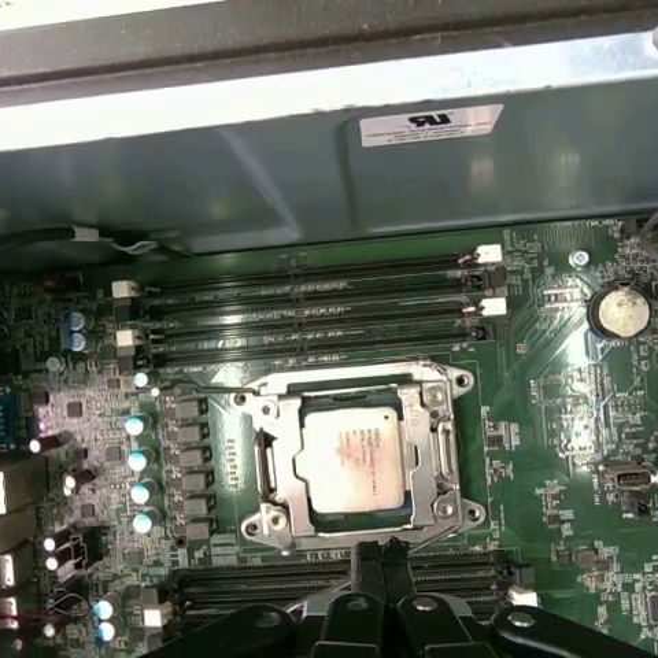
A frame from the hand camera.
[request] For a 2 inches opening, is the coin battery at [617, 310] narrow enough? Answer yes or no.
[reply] yes
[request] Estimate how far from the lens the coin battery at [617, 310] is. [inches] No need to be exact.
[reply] About 9 inches from the camera.
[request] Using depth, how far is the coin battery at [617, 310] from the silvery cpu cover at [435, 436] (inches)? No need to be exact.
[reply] 4 inches
